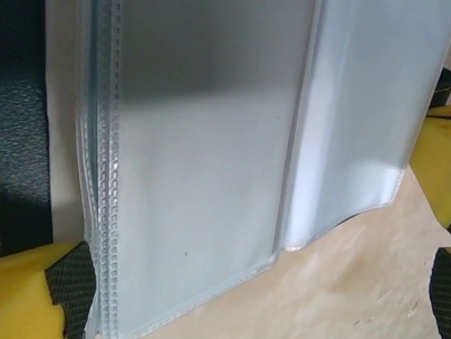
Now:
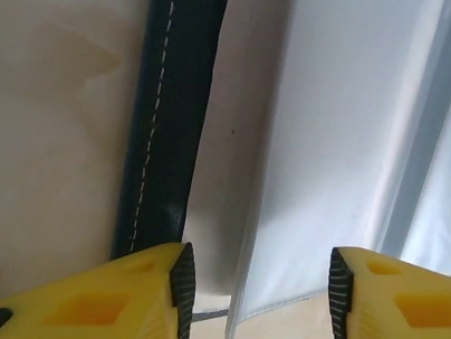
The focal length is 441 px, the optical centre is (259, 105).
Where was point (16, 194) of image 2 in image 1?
out of view
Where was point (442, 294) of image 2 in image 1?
on the gripper
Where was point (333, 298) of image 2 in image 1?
on the gripper
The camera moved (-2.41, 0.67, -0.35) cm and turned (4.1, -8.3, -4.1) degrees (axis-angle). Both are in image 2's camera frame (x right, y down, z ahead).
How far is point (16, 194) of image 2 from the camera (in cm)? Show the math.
In image 1: out of view, so can't triangulate
Depth ~ 8.0 cm
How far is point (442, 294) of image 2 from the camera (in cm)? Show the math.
In image 1: it moves with the camera, so can't triangulate
Depth ~ 6.9 cm
